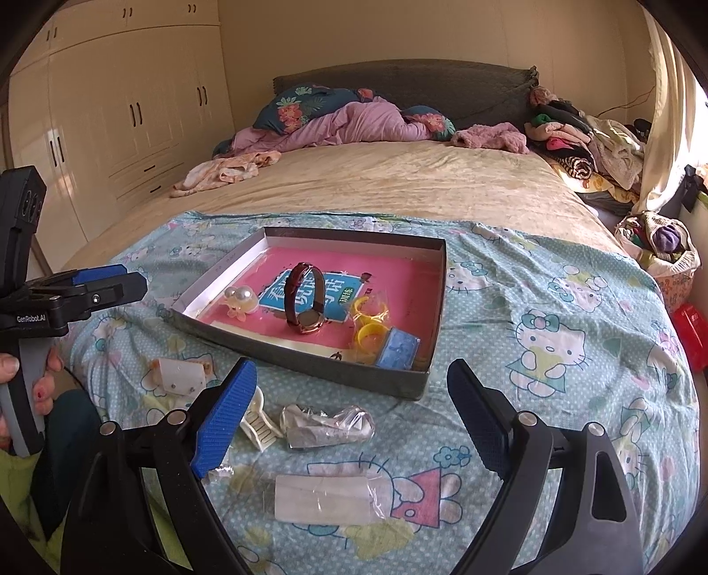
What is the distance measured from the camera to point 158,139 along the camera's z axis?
1.671m

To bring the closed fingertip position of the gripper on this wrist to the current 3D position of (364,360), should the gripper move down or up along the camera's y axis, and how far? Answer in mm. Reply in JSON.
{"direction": "down", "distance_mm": 29}

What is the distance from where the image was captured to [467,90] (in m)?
1.397

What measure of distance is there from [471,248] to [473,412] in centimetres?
35.6

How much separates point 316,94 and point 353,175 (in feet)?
3.249

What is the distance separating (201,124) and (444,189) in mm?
2660

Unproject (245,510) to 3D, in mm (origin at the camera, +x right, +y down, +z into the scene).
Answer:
(-84, 174, 149)

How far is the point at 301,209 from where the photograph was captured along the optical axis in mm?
591

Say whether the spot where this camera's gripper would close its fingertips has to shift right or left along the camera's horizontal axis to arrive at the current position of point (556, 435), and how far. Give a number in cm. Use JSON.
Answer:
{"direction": "right", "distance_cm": 6.4}

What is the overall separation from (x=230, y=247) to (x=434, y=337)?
1.321 feet

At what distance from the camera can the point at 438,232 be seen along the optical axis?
44.8 cm

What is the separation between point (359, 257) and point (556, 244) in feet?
1.154

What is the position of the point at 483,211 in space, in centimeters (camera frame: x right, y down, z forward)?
(28.8, -17.2, 52.9)

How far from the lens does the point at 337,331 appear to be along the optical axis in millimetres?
287

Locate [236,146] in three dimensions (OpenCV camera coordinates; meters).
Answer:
(-0.653, -0.810, 1.278)

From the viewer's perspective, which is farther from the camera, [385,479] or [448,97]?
[448,97]

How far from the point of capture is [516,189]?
2.110ft

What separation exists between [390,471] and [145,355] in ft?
1.056

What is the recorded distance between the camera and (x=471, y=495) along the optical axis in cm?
14.3

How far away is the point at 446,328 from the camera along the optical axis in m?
0.279

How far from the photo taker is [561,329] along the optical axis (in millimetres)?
241

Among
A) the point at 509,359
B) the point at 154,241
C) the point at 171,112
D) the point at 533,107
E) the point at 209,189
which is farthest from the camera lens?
the point at 171,112

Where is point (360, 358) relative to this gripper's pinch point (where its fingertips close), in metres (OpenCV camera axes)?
(0.007, 0.028, 0.124)

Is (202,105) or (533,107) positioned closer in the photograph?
(533,107)

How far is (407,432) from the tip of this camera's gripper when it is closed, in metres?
0.112

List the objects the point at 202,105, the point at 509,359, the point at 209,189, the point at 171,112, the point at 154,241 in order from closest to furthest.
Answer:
the point at 509,359, the point at 154,241, the point at 209,189, the point at 171,112, the point at 202,105

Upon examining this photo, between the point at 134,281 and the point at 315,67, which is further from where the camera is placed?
the point at 315,67
